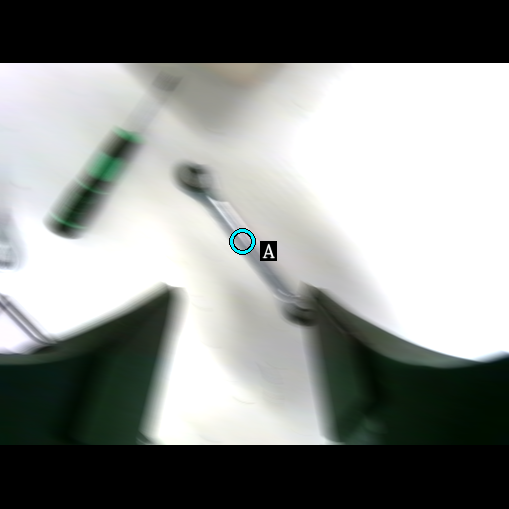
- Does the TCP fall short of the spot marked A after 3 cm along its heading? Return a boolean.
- true
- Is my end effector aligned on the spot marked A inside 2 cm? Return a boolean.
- false
